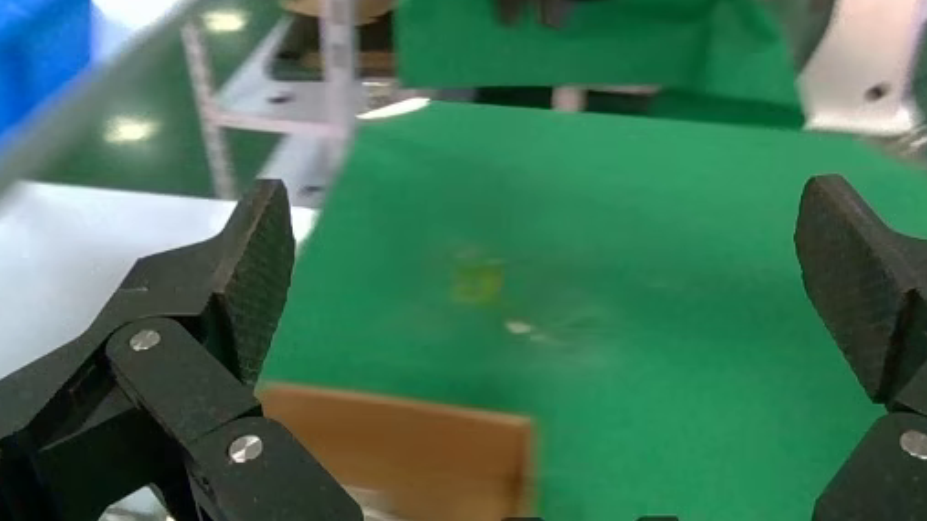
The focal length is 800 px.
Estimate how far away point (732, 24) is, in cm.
132.4
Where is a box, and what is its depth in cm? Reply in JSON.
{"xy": [439, 456], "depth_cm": 51.2}
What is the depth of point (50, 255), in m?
0.84
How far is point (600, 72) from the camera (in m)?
1.39
